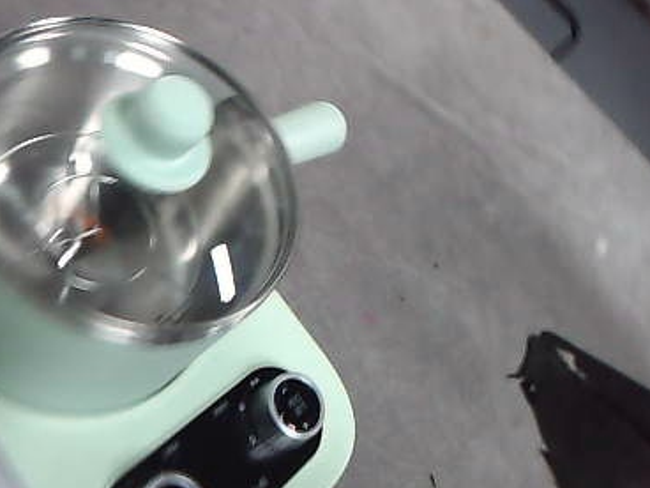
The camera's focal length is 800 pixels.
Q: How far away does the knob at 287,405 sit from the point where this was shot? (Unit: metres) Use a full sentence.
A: The distance between the lens and the knob at 287,405 is 0.393 m.
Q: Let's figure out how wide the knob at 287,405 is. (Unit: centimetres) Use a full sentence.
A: A grasp on the knob at 287,405 requires a jaw opening of about 3.6 cm.
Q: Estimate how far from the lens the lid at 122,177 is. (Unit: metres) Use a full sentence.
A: From the viewpoint of this photo, the lid at 122,177 is 0.322 m away.
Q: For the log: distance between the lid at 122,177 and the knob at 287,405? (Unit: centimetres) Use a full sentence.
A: Between the lid at 122,177 and the knob at 287,405, the distance is 15.0 cm.
